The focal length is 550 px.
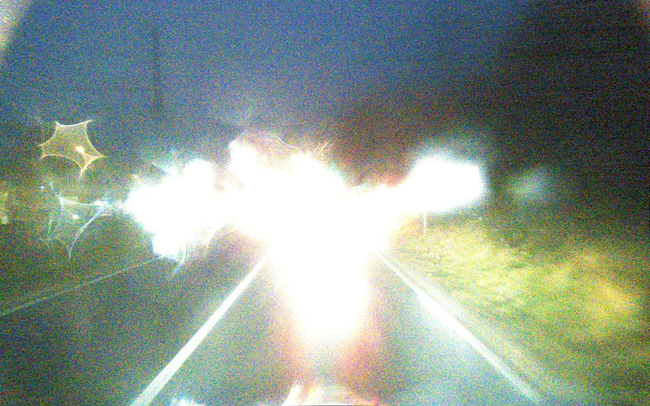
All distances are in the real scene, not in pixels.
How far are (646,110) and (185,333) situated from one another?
930 cm

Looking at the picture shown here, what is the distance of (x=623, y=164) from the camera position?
11.3 meters

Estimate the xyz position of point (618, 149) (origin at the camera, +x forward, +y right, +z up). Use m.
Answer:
(11.34, 5.97, 1.00)

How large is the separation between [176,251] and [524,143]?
36.9 ft

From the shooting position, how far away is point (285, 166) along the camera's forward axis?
13.7 metres

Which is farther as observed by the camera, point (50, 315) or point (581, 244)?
point (581, 244)

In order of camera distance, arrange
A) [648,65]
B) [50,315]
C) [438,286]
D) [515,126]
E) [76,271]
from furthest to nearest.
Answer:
1. [515,126]
2. [76,271]
3. [648,65]
4. [438,286]
5. [50,315]

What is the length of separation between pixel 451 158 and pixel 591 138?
5485 mm

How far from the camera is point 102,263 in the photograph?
1257cm

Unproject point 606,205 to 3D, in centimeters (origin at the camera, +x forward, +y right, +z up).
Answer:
(1182, 598, -13)

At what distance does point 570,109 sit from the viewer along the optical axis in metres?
16.1

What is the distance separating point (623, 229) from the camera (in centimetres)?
927

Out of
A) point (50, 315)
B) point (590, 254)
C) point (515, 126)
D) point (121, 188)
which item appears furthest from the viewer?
point (121, 188)

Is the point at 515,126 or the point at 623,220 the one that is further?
the point at 515,126

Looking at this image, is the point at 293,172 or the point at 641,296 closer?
the point at 641,296

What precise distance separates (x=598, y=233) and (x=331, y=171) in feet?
21.1

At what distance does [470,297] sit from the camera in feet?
26.1

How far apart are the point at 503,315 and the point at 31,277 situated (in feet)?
28.1

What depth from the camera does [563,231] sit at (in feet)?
36.4

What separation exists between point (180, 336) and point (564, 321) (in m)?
4.46

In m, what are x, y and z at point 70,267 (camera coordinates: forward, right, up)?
(11.90, -5.67, -1.41)

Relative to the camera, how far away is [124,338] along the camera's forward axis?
6203 mm

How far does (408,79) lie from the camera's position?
1717cm
